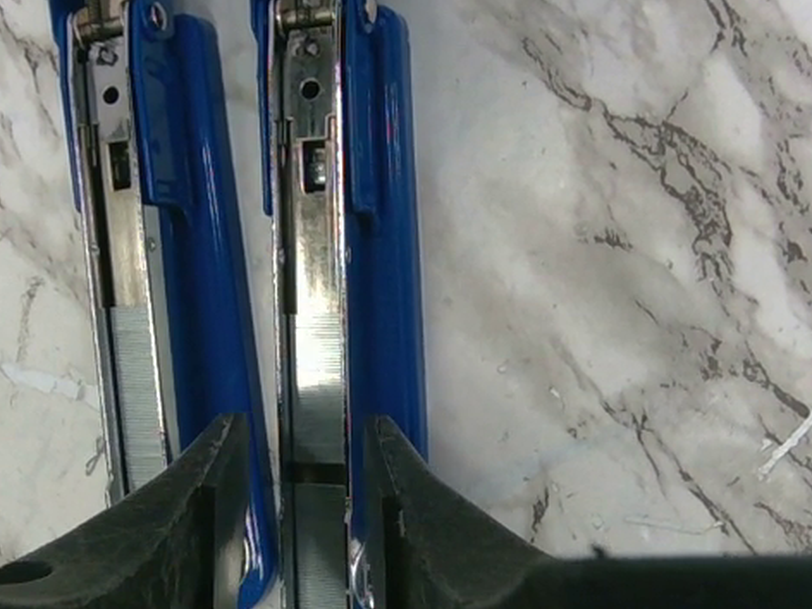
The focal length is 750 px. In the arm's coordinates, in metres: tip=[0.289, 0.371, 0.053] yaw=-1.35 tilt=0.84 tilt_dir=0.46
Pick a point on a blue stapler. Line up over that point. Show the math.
Blue stapler: pixel (136, 50)
Where the gripper would land: (319, 423)
Gap right in the image ≈ -0.040 m
Gap up in the image ≈ 0.080 m
Image right, in the arm's axes = (cos(yaw), sin(yaw)) = (cos(-1.35), sin(-1.35)) = (0.219, -0.976)
Image up, in the arm's axes = (-sin(yaw), cos(yaw)) = (0.976, 0.219)
Move = gap right × image right + gap up × image up = -0.040 × (0.219, -0.976) + 0.080 × (0.976, 0.219) = (0.069, 0.057) m
Goal = tip + move = (0.289, 0.371) + (0.069, 0.057) = (0.358, 0.428) m
Length of the move = √(0.069² + 0.057²) = 0.089 m
Lined up already (within 0.02 m)? 0.089 ≥ 0.02, so no
